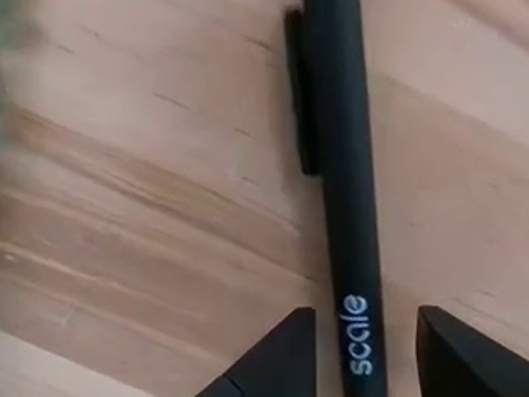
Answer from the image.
Input: Determine the displacement, expressed in the gripper frame, that brings the fingertips to the black pen. [centimeters] Answer in JSON. Positive means right and up and forward.
Output: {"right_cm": -1.0, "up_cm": 5.7, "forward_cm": 0.3}
